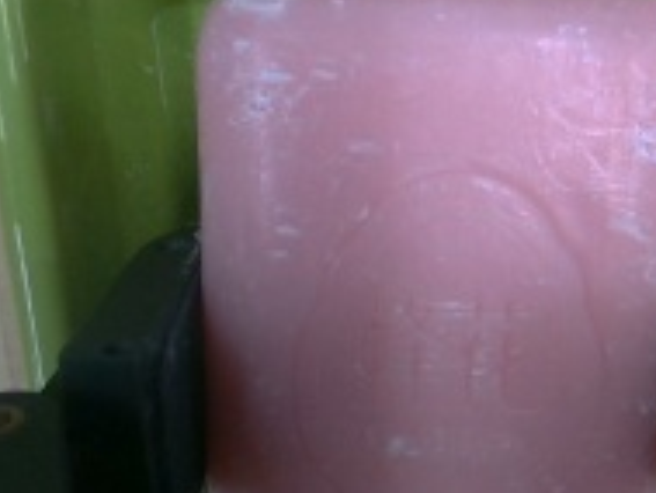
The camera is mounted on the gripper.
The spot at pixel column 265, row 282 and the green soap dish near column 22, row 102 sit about 4.0 centimeters from each other.
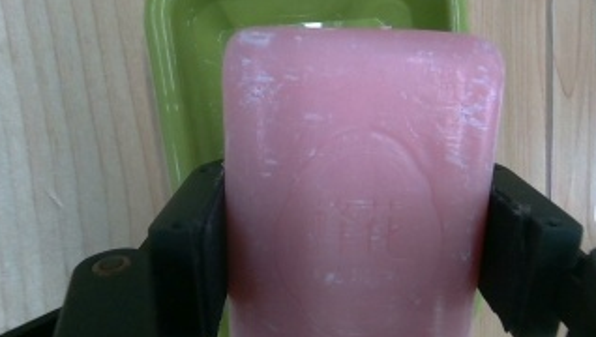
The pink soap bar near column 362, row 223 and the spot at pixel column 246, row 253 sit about 2.2 centimeters from each other.
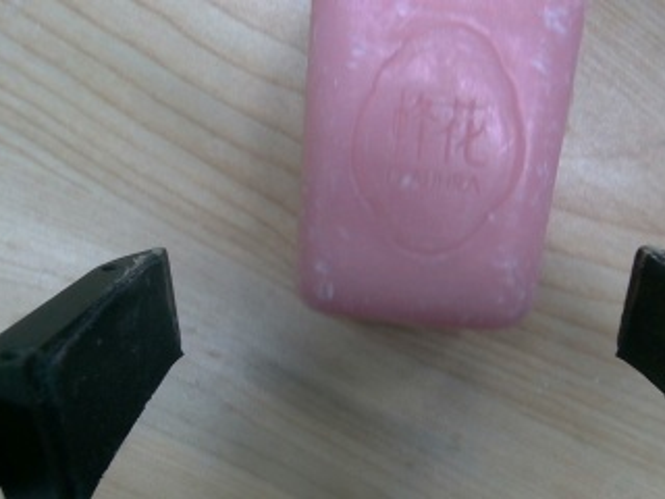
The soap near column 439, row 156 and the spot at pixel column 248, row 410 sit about 8.8 centimeters from each other.
